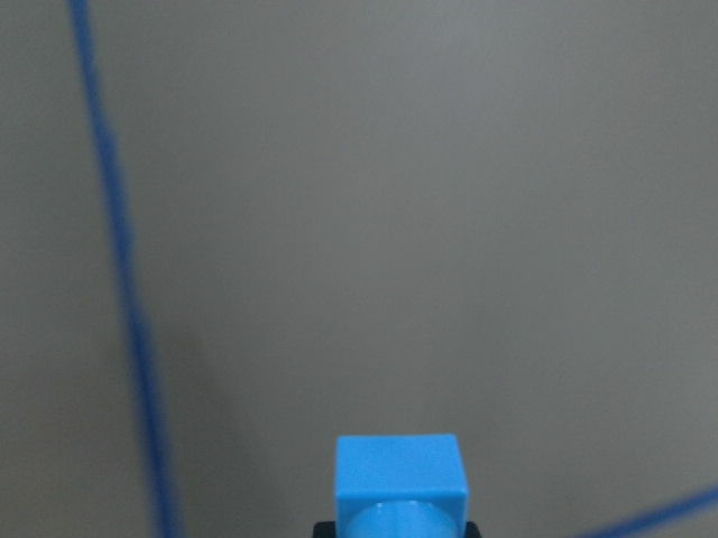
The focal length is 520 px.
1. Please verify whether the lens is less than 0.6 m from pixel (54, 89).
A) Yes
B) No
A) Yes
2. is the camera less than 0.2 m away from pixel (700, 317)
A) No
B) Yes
A) No
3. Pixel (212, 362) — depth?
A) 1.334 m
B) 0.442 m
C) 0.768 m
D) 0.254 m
D) 0.254 m
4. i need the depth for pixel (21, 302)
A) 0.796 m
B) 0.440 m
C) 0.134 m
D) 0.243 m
D) 0.243 m
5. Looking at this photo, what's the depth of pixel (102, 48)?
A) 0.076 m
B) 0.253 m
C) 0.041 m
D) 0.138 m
B) 0.253 m
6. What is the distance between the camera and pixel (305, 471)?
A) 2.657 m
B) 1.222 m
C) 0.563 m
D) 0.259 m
D) 0.259 m
